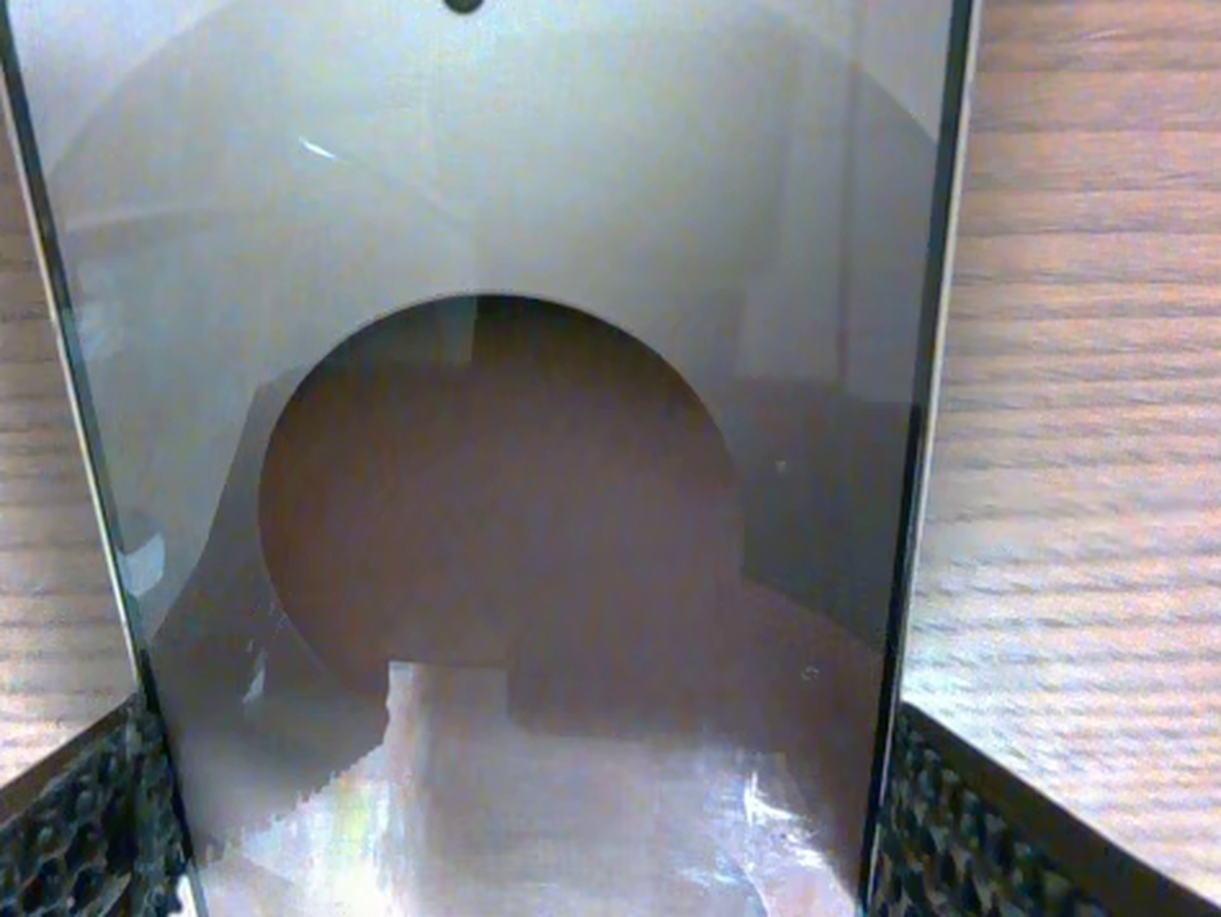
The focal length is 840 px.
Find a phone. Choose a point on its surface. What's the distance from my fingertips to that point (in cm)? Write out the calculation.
Where the fingertips would meet: pixel (536, 750), depth ≈ 9.5 cm
Phone: pixel (495, 248), depth ≈ 7.9 cm
Ahead = object depth - fingertip depth = 7.9 - 9.5 = -1.6 cm
Right of the fingertips ≈ -0.4 cm
Down from the fingertips ≈ -5.3 cm
Total distance = sqrt(ahead^2 + right^2 + down^2) = sqrt((-1.6)^2 + (-0.4)^2 + (-5.3)^2) = 5.6 cm
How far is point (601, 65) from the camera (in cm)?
7.4
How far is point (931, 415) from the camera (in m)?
0.089
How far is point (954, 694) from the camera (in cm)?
10.0
